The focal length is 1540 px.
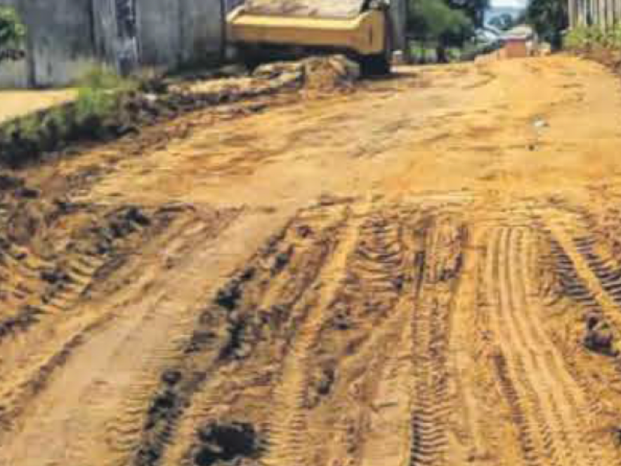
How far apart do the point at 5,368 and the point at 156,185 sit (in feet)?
13.8

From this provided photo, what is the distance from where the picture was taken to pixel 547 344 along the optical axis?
721 centimetres

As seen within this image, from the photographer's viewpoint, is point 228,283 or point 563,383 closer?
point 563,383

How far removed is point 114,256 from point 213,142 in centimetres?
489

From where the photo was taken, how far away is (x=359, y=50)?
22.9m

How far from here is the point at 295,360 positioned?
7.10m

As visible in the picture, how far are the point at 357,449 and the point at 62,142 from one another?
8.17 metres

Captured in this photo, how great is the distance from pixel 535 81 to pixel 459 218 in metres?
12.4

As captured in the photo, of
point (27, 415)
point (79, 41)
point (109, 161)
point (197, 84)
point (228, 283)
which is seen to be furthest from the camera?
point (79, 41)

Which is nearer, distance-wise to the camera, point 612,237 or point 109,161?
point 612,237

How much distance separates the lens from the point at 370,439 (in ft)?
20.2

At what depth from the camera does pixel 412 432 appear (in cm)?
619

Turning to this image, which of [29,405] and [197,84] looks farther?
[197,84]

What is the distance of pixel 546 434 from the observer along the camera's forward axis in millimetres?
6122

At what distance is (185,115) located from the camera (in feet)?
54.1

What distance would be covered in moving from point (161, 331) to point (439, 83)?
15.0 metres

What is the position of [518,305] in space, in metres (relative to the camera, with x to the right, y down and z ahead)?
(1.05, 0.37, 7.80)

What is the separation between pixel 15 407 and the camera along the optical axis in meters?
6.52

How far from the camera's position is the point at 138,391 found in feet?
21.8

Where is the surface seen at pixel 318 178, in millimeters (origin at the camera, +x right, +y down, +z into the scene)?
(59, -393, 11218)

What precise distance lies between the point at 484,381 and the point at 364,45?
650 inches

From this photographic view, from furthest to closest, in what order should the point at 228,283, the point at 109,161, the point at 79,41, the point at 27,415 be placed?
the point at 79,41, the point at 109,161, the point at 228,283, the point at 27,415

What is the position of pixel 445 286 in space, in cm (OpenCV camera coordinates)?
(72, 28, 819)
